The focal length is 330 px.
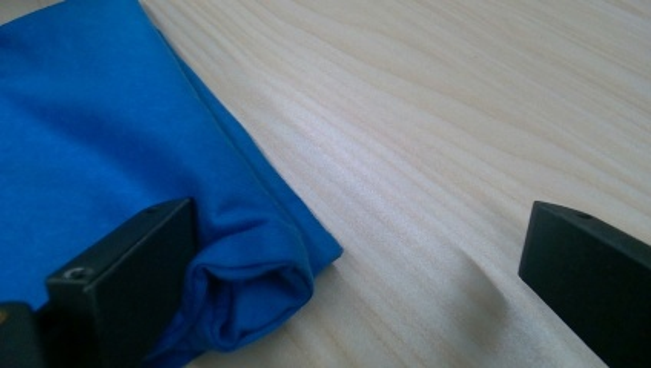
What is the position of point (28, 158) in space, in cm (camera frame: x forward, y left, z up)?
(9.8, 8.8, 0.7)

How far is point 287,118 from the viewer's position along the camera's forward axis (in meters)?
0.131

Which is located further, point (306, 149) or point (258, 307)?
point (306, 149)

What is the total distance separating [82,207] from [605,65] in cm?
21.7

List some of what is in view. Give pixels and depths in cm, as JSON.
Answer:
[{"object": "cloth", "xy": [254, 295], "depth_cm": 8.1}]

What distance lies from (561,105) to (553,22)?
0.196 feet

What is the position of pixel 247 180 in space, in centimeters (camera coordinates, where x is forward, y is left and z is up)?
(9.0, 2.1, 0.1)

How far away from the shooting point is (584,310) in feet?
0.222

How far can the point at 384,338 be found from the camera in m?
0.093

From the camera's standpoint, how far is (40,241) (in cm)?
8.7

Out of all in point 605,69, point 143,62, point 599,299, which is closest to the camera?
point 599,299

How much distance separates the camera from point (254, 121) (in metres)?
0.130

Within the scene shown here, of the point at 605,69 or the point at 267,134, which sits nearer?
the point at 267,134

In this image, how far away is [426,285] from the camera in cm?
10.1

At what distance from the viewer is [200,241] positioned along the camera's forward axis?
0.086 m

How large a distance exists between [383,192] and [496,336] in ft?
0.178

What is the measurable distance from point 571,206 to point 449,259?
0.169 ft

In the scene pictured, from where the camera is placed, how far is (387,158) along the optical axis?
12.3cm
